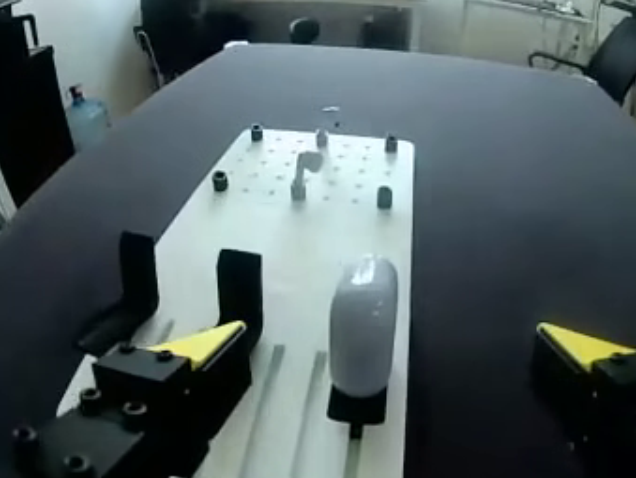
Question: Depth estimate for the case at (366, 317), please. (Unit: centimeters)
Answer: Around 12.5cm.

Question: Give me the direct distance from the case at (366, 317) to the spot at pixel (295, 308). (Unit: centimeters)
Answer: Around 8.1cm.

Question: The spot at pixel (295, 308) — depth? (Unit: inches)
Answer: Somewhere near 7.9in.

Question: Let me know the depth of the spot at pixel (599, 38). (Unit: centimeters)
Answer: Somewhere near 166.6cm.

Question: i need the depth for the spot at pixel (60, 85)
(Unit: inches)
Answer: The camera is 64.5in from the spot at pixel (60, 85).

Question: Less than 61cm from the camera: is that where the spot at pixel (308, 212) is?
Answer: yes

